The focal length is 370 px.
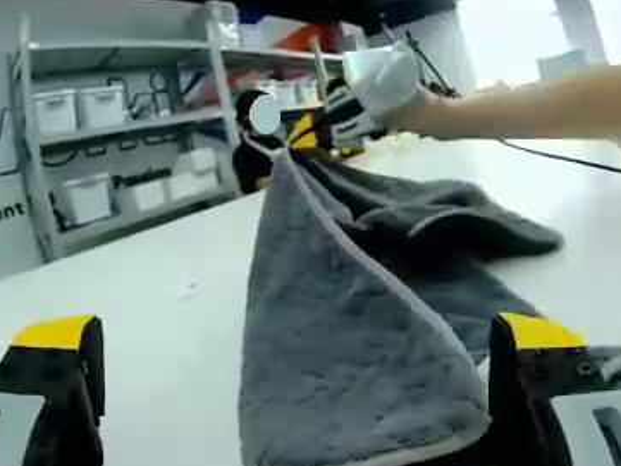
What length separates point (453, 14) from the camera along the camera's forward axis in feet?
16.20

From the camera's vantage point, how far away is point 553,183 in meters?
0.49

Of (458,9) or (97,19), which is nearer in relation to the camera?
(97,19)

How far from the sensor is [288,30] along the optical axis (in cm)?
438.7

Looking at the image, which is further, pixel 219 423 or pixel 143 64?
pixel 143 64

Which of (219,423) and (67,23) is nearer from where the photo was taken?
(219,423)

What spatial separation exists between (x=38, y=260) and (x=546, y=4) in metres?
6.98

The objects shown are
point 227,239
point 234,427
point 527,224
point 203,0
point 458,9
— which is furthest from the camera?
point 458,9

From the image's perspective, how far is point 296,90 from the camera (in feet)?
11.40

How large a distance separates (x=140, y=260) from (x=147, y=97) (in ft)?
8.45

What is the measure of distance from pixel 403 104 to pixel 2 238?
258.1 centimetres

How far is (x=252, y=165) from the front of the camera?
5.887ft

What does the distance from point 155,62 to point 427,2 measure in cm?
467.6

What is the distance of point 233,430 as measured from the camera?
0.19m

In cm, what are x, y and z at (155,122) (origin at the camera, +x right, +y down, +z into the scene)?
(-102.6, -69.8, 217.4)

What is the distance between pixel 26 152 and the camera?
6.074 ft

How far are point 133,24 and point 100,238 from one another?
1.86 metres

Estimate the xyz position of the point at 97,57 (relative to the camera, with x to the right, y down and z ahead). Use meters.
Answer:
(-1.479, -1.144, 1.981)

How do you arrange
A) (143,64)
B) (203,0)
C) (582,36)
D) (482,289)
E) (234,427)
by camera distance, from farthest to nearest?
1. (582,36)
2. (203,0)
3. (143,64)
4. (482,289)
5. (234,427)

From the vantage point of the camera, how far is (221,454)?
17.4 centimetres

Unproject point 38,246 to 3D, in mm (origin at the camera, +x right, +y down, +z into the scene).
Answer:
(-1852, 192, 2016)

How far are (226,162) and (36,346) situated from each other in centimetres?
275.9

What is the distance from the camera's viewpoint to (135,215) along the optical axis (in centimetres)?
211.6
